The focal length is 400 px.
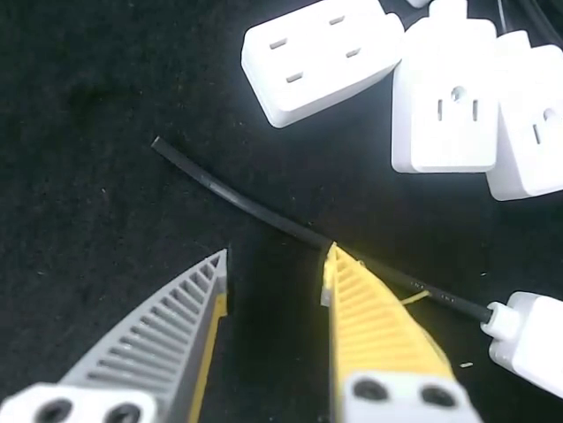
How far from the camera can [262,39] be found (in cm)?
12.4

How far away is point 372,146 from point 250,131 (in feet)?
0.147

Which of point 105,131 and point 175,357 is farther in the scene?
point 105,131

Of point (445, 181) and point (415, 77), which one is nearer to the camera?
point (415, 77)

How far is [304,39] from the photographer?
0.415 feet

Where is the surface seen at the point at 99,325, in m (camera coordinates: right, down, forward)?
(-0.061, 0.038, 0.136)

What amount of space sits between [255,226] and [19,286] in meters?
0.082

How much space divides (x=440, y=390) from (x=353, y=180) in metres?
0.083

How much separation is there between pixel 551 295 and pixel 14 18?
217 millimetres

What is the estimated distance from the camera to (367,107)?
0.486 ft

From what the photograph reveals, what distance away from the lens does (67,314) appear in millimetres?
135

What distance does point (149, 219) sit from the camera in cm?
13.9

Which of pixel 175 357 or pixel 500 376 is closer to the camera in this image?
pixel 175 357

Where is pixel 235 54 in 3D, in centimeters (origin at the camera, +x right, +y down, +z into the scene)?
(-1.7, -5.7, 14.5)

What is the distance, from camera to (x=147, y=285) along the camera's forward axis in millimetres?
138

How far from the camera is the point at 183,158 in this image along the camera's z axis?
138 mm

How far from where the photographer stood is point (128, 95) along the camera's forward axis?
5.56 inches

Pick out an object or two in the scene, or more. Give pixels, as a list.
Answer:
- black cable (247, 207)
